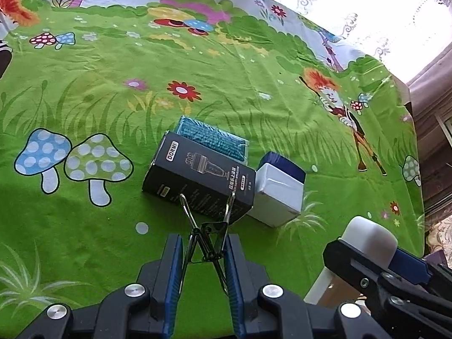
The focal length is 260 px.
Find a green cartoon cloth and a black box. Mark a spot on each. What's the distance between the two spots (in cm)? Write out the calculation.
Green cartoon cloth: pixel (37, 71), depth ≈ 23.1 cm
Black box: pixel (183, 167), depth ≈ 19.1 cm
Offset in the image plane ≈ 19.9 cm
Depth offset = 23.1 - 19.1 = 4.0 cm
Total distance = √(offset in the image plane² + depth offset²) = √(19.9² + 4.0²) = 20.3 cm
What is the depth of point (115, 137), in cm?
22.7
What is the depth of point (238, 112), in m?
0.312
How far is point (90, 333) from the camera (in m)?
0.064
